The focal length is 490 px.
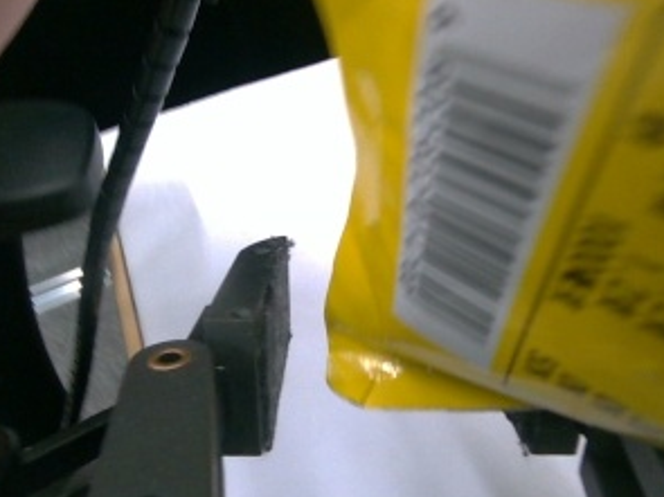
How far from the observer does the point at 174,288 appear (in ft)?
0.793

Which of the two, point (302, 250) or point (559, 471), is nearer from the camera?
point (559, 471)

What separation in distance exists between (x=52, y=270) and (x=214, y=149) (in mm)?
1010

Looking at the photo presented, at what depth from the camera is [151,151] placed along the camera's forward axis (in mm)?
320

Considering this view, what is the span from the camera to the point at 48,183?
8.10 inches

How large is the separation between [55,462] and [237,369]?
0.088 ft

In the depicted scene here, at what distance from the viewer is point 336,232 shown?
0.826 feet

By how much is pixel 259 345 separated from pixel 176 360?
13 millimetres

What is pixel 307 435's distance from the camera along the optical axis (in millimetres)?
185

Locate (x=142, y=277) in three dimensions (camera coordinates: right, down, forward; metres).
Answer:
(-0.096, 0.015, 0.250)

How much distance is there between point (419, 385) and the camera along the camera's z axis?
2.92 inches

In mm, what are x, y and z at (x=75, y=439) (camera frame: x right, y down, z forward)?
(-35, 26, 66)

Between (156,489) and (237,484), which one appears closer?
(156,489)

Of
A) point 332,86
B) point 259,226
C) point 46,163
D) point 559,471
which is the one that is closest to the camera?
point 559,471

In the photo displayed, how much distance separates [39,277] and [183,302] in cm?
108.1

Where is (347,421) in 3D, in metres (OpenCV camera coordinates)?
(0.006, 0.066, 0.186)

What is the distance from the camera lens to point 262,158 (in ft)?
0.992

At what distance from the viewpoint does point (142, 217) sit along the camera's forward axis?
0.280 meters

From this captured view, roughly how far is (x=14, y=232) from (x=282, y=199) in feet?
0.419

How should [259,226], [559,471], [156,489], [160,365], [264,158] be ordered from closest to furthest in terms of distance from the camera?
[156,489]
[160,365]
[559,471]
[259,226]
[264,158]

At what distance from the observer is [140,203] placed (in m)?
0.287

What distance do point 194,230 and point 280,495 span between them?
0.485 feet

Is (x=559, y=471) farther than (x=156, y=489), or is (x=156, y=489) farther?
(x=559, y=471)
